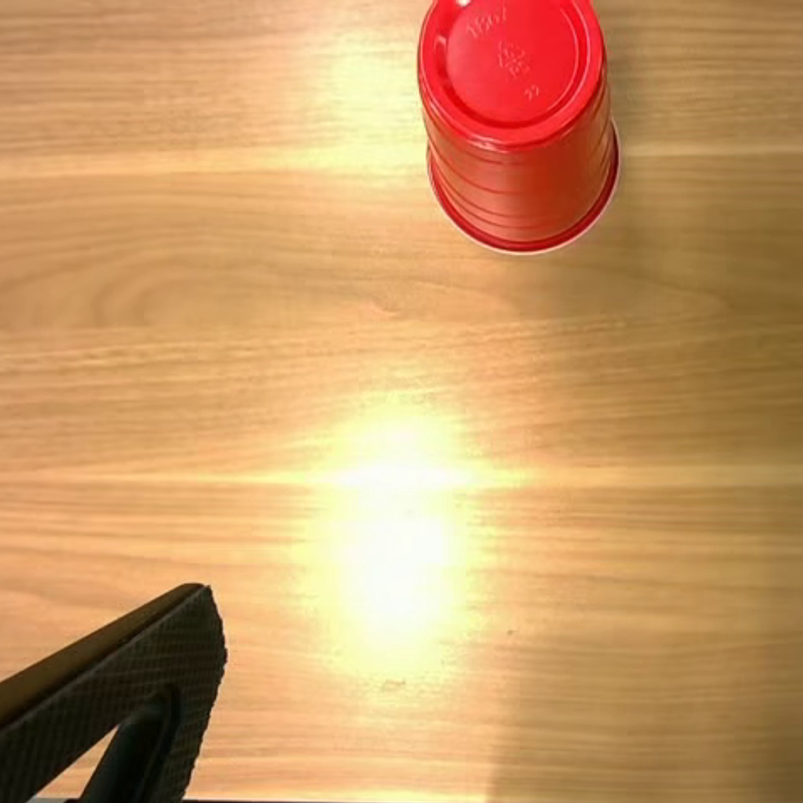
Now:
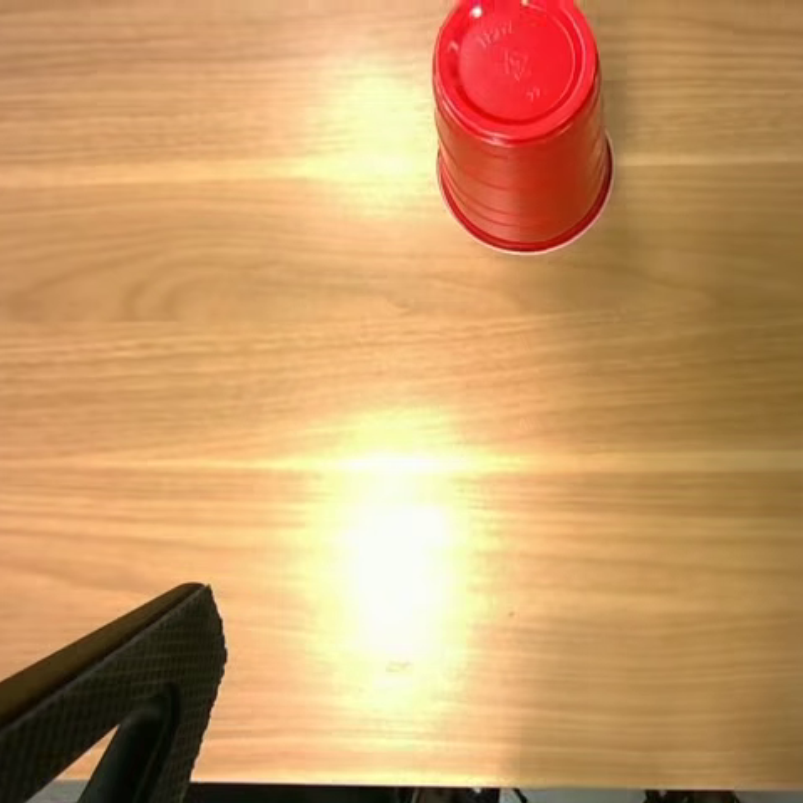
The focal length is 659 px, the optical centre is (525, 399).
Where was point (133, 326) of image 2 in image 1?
[104, 331]
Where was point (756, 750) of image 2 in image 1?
[761, 769]
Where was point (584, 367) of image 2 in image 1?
[586, 376]
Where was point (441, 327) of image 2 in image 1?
[433, 333]
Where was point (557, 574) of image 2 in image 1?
[557, 592]
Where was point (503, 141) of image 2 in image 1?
[497, 146]
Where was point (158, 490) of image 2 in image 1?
[138, 504]
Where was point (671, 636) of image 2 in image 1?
[675, 655]
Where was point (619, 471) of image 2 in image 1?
[622, 486]
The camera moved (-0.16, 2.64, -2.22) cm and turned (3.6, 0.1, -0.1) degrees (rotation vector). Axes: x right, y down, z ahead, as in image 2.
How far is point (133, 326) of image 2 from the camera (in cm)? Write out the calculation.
Match in image 1: (104, 331)
Lens distortion: small
Corrected for the turn = (104, 331) rotated by (-3.6, -0.1, 0.1) degrees = (104, 372)
Parallax in y = 372 - 326 = 46 px
Pixels from centre = 372 - 399 = -27 px
Depth = (focal length * move down - pixels from centre * move ahead) / parallax = (659 * 2.64 - (-27) * (-2.22)) / 46 = (1739.76 - 59.94) / 46 = 1679.82 / 46 = 36.5 cm
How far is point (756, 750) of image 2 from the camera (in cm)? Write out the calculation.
Match in image 1: (761, 769)
Lens distortion: small
Corrected for the turn = (761, 769) rotated by (-3.6, -0.1, 0.1) degrees = (768, 826)
Parallax in y = 826 - 750 = 76 px
Pixels from centre = 826 - 399 = 427 px
Depth = (focal length * move down - pixels from centre * move ahead) / parallax = (659 * 2.64 - 427 * (-2.22)) / 76 = (1739.76 - (-947.94)) / 76 = 2687.7 / 76 = 35.4 cm
